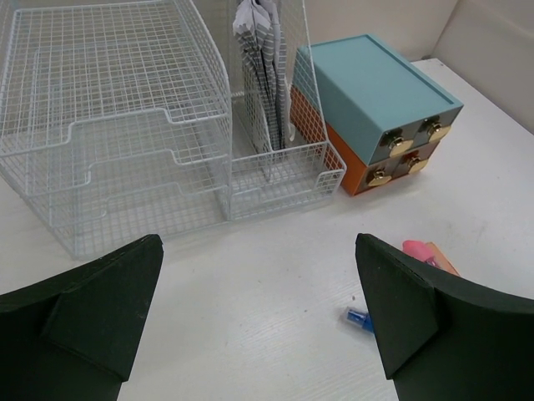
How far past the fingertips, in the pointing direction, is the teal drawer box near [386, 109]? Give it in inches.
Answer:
13 inches.
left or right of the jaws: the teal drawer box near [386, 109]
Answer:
Right.
